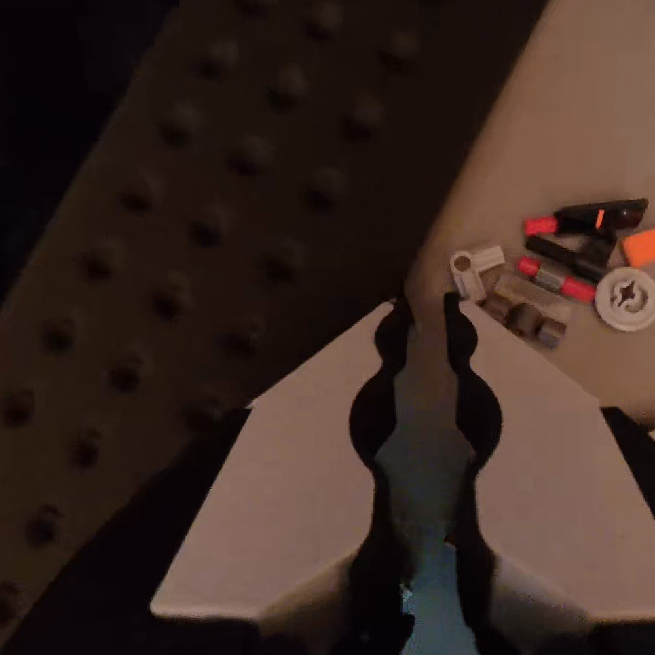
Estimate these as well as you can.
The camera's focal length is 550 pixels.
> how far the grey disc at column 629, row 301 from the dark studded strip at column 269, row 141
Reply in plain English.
Straight-line distance, the grey disc at column 629, row 301 to the dark studded strip at column 269, row 141: 110 mm.
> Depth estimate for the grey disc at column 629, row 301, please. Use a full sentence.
From the look of it, the grey disc at column 629, row 301 is 143 mm from the camera.
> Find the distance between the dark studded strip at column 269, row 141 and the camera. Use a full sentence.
Along the camera's viewing axis, the dark studded strip at column 269, row 141 is 158 mm out.
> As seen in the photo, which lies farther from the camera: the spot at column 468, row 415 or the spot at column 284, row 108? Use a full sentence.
From the camera's viewpoint, the farther of the spot at column 468, row 415 and the spot at column 284, row 108 is the spot at column 284, row 108.
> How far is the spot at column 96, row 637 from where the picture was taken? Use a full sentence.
The spot at column 96, row 637 is at a depth of 65 mm.
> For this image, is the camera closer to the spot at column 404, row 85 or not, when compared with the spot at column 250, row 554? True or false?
false
